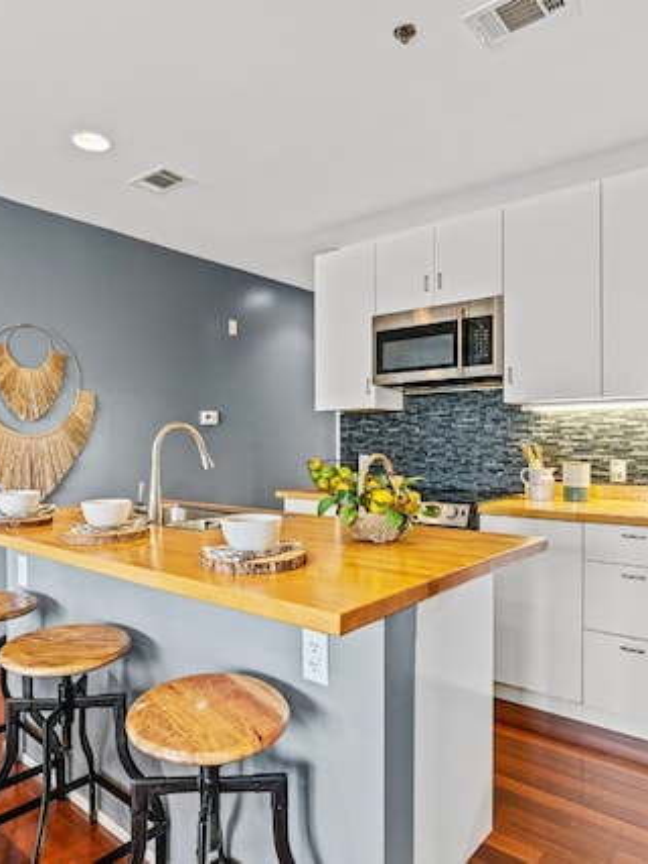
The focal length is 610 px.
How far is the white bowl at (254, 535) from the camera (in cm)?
143.6
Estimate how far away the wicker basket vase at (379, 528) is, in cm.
168.8
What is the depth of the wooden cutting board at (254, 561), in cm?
138.0
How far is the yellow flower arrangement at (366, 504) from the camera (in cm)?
168.4
